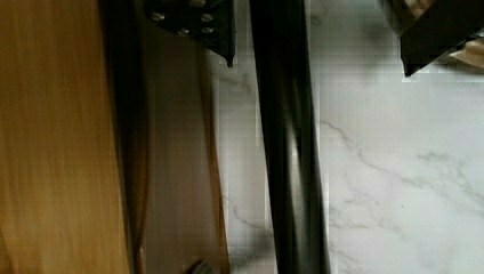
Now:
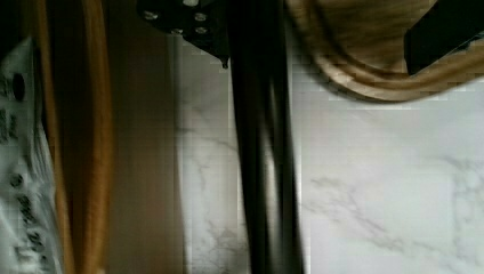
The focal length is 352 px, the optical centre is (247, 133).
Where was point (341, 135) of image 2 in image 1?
[449, 109]
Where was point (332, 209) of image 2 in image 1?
[440, 184]
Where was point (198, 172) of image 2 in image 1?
hidden
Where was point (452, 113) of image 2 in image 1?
out of view
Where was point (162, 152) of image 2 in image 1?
hidden
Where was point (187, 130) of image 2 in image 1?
hidden
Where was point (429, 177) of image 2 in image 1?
out of view
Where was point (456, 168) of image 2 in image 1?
out of view
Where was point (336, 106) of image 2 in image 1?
[443, 80]
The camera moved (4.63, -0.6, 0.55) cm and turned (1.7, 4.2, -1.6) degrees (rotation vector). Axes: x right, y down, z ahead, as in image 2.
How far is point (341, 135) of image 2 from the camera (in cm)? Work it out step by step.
Same point in image 1: (449, 109)
Lens distortion: small
With the camera's turn undone = (449, 109) rotated by (-1.7, -4.2, 1.6) degrees = (416, 125)
Parallax in x = 416 - 341 = 75 px
Pixels from centre = 416 - 247 = 169 px
Depth = (focal length * move right - pixels from centre * move ahead) / parallax = (352 * 4.63 - 169 * 0.55) / 75 = (1629.76 - 92.95) / 75 = 1536.81 / 75 = 20.5 cm
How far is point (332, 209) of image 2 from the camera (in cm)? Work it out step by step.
Same point in image 1: (440, 184)
Lens distortion: small
With the camera's turn undone = (440, 184) rotated by (-1.7, -4.2, 1.6) degrees = (407, 198)
Parallax in x = 407 - 332 = 75 px
Pixels from centre = 407 - 247 = 160 px
Depth = (focal length * move right - pixels from centre * move ahead) / parallax = (352 * 4.63 - 160 * 0.55) / 75 = (1629.76 - 88) / 75 = 1541.76 / 75 = 20.6 cm
